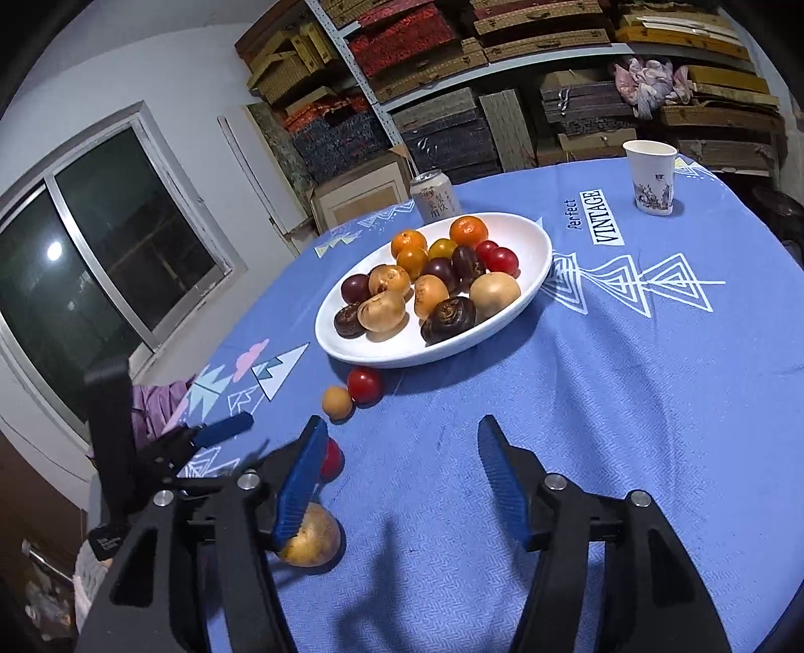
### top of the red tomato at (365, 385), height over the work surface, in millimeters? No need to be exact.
25 mm

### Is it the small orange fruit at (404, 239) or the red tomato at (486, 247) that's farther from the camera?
the small orange fruit

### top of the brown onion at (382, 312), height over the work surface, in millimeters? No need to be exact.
43 mm

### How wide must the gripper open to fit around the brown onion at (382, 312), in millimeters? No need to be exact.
47 mm

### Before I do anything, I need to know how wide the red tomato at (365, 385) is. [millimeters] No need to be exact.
29 mm

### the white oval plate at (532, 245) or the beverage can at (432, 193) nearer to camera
the white oval plate

